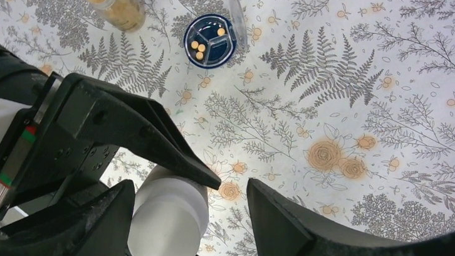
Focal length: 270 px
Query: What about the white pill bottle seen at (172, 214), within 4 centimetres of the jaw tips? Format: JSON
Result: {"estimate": true}
